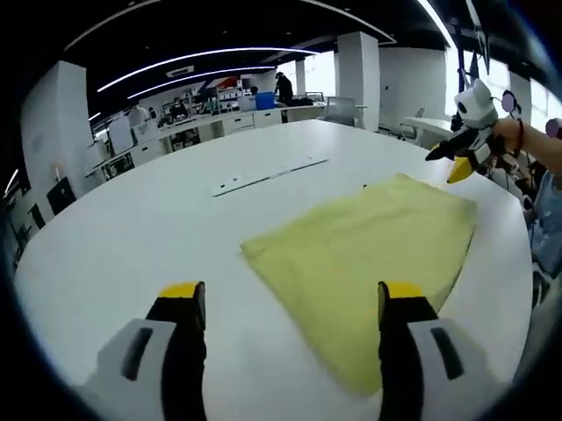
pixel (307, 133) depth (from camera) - 73.7 cm.
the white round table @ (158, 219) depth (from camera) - 29.1 cm.
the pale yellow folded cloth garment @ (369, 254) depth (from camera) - 19.6 cm.
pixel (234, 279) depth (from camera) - 18.7 cm.
